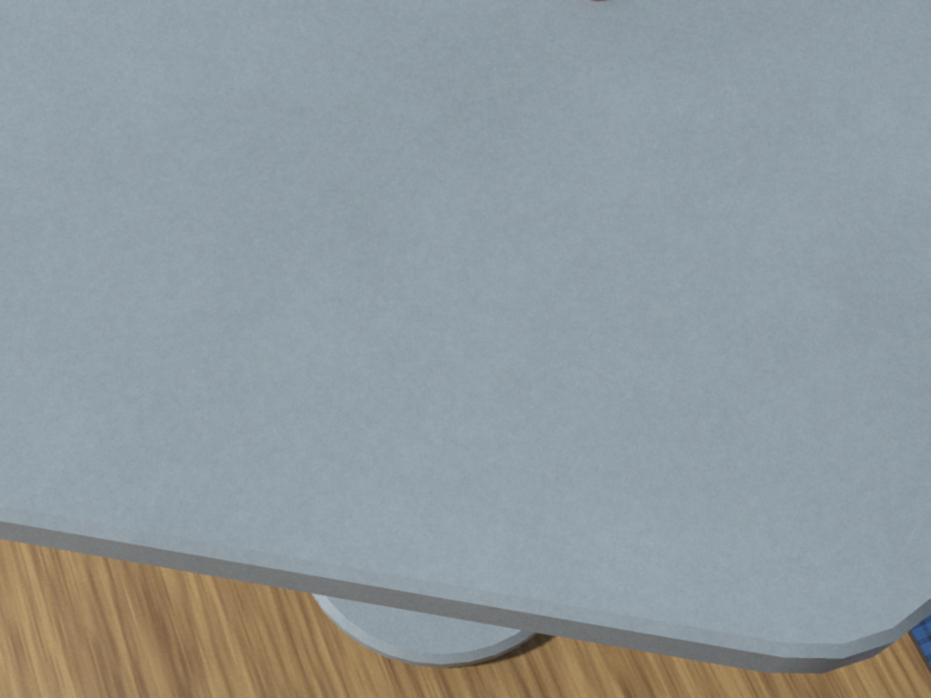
Determine whether the spot at column 872, row 682 is positioned farther from the camera than the spot at column 686, row 414. Return JSON. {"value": true}
If I'm looking through this camera, how far away is the spot at column 742, row 624 (millimeters)? Return JSON. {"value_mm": 110}
Has the spot at column 710, row 186 got more than 90 millimeters of space between it and the camera? Return JSON. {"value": true}
Guess how far the spot at column 434, row 663 is from the lens. I need it in millimeters. Return JSON. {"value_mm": 312}
How far is the spot at column 125, row 310 from where the picture was taken (millimeters)? Return JSON. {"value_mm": 120}
how far is it the spot at column 686, row 414 to the spot at column 710, row 186
I need it in millimeters. Return JSON. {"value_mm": 25}
In three-dimensional space, how far apart are the spot at column 872, row 682 and the spot at column 557, row 265 (millimeters)? Return JSON. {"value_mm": 234}
